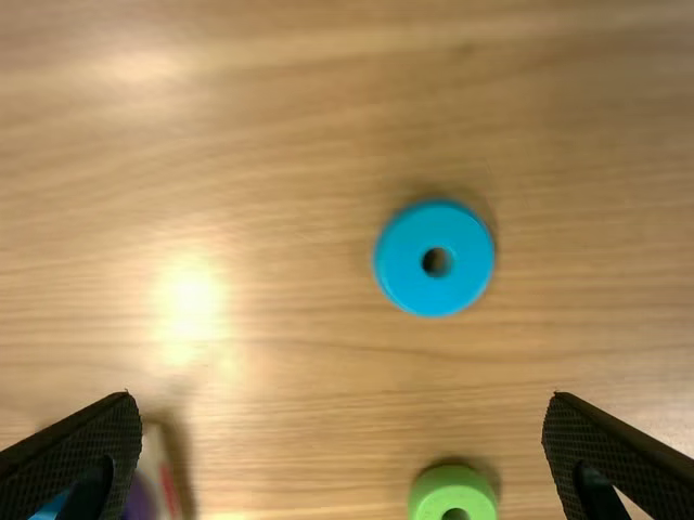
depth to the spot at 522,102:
21.6 centimeters.
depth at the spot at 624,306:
23.5 centimeters.
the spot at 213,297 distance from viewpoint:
24.0 centimeters.
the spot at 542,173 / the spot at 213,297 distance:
19.3 centimeters.
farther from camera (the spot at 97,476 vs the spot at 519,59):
The spot at 519,59.
